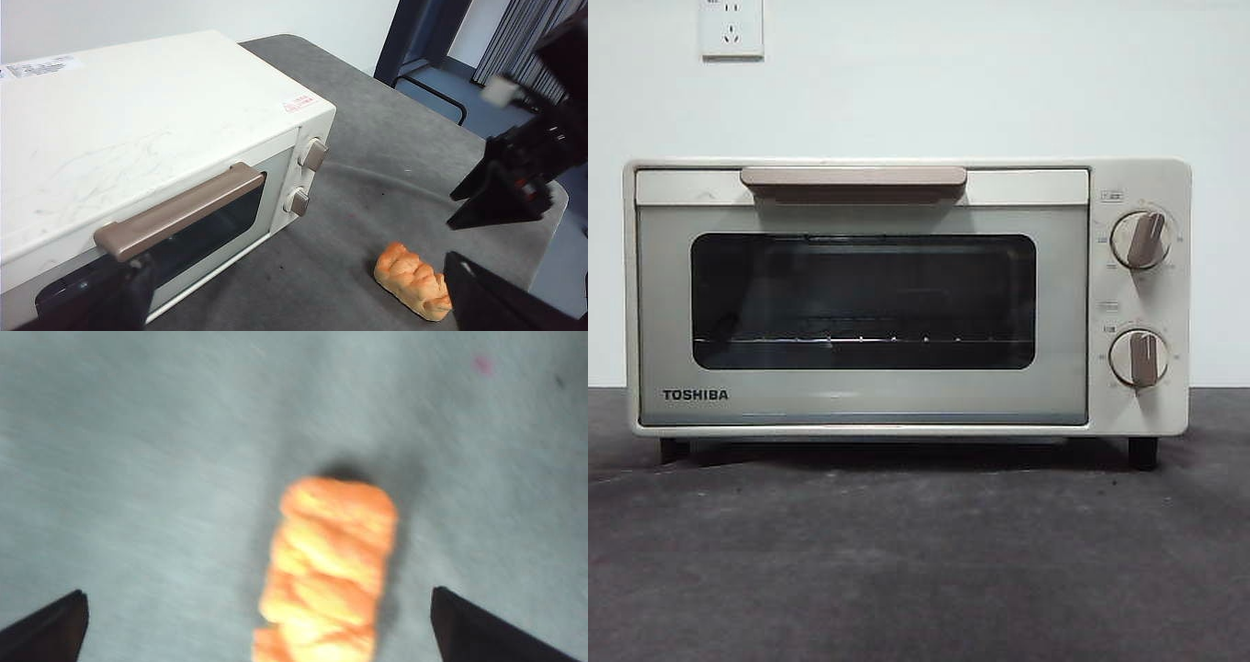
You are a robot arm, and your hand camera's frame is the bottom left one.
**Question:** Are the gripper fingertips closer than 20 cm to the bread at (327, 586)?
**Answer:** yes

